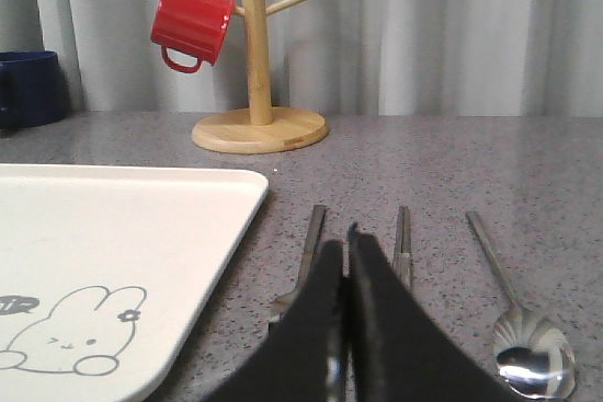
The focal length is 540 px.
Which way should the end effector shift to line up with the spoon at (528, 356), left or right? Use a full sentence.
With the gripper as reference, the spoon at (528, 356) sits to the right.
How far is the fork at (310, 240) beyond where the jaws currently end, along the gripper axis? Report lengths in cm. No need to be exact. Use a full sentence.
To be level with the fork at (310, 240), the gripper must still advance 22 centimetres.
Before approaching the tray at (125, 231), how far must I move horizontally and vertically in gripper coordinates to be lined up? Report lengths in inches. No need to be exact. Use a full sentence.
The alignment correction needed for the tray at (125, 231) in gripper coordinates is 6 inches to the left and 5 inches down.
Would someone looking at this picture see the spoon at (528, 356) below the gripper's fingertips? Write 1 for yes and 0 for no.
1.
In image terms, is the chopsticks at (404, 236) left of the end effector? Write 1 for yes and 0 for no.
0
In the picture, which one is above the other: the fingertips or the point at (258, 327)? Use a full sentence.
In the picture, the fingertips are above the point at (258, 327).
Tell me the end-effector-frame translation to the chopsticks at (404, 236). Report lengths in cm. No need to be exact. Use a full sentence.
The hand-frame displacement from the fingertips to the chopsticks at (404, 236) is 4 centimetres to the right, 13 centimetres down and 23 centimetres forward.
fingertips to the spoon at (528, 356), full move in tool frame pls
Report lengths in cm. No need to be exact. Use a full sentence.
Using the gripper's own axes, the move from the fingertips to the spoon at (528, 356) is 8 centimetres to the right, 12 centimetres down and 10 centimetres forward.
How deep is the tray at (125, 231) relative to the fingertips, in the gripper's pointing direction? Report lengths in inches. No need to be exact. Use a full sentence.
The axial distance from the jaws to the tray at (125, 231) is 9 inches.
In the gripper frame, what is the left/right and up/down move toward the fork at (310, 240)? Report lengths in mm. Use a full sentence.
In the tool frame, pointing the fingers straight at the fork at (310, 240) calls for a shift of 24 millimetres to the left and 130 millimetres down.
